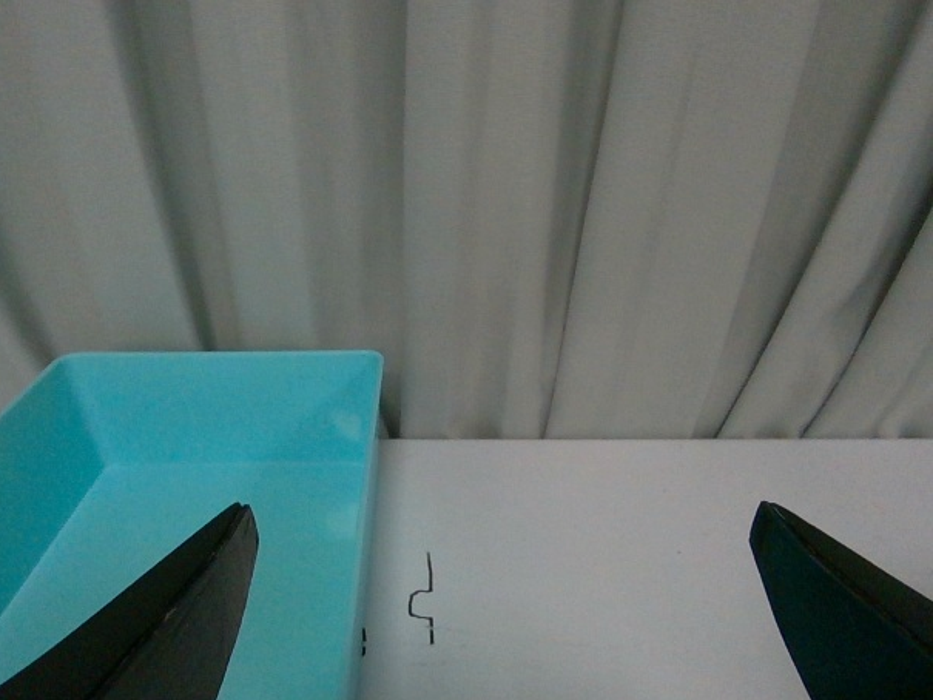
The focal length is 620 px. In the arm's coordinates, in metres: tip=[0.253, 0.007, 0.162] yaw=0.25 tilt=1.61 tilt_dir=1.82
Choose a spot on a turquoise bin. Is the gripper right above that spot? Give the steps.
Turquoise bin: pixel (179, 447)
Spot straight below the gripper: below the picture
Offset right in the picture ≈ -0.211 m
Offset up in the picture ≈ 0.330 m
Picture right, in the arm's axes = (cos(yaw), sin(yaw)) = (cos(0.25), sin(0.25)) = (0.969, 0.247)
Picture up, in the arm's axes = (-sin(yaw), cos(yaw)) = (-0.247, 0.969)
Move = offset right * picture right + offset up * picture up = -0.211 * (0.969, 0.247) + 0.330 * (-0.247, 0.969) = (-0.286, 0.268) m
Goal = tip + move = (0.253, 0.007) + (-0.286, 0.268) = (-0.033, 0.275) m
Length of the move = sqrt((-0.286)^2 + 0.268^2) = 0.392 m
Lined up (within 0.02 m)? 0.392 >= 0.02, so no
